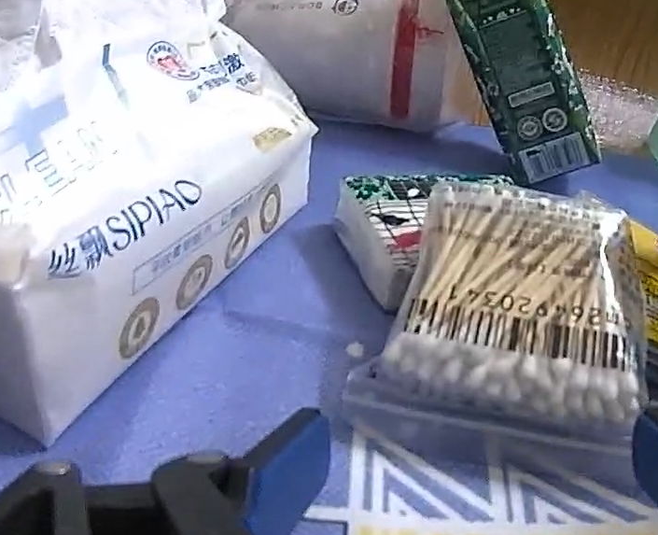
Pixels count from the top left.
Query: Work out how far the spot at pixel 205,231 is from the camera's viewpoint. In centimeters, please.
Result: 19.3 cm.
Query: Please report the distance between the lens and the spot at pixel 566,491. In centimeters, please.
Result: 16.6 cm.
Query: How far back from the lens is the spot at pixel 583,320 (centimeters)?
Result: 17.7 cm.
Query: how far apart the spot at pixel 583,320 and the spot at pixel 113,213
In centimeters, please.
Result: 12.4 cm.
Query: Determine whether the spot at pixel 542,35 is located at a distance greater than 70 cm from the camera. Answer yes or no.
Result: No.
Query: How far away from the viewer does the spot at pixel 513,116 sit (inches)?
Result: 12.6 in.
